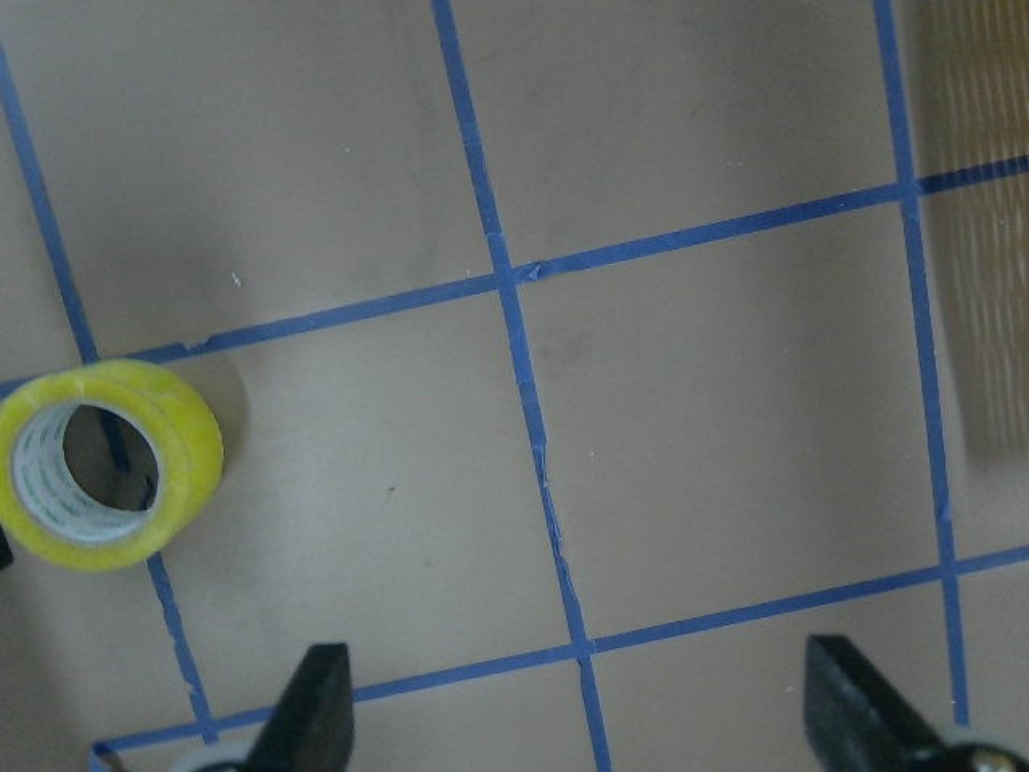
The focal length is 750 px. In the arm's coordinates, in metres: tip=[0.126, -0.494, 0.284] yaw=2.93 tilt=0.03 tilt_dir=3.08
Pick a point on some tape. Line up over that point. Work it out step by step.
Tape: pixel (49, 513)
Where the gripper would land: (528, 437)
Gap right in the picture ≈ -0.267 m
Gap up in the picture ≈ -0.030 m
Picture right, in the arm's axes = (cos(yaw), sin(yaw)) = (cos(2.93), sin(2.93)) = (-0.978, 0.210)
Picture up, in the arm's axes = (-sin(yaw), cos(yaw)) = (-0.210, -0.978)
Move = gap right × picture right + gap up × picture up = -0.267 × (-0.978, 0.210) + (-0.030) × (-0.210, -0.978) = (0.267, -0.027) m
New position = tip + move = (0.126, -0.494) + (0.267, -0.027) = (0.393, -0.521) m
Length of the move = √(0.267² + (-0.027)²) = 0.268 m
Lined up before moving (within 0.02 m)? 0.268 ≥ 0.02, so no
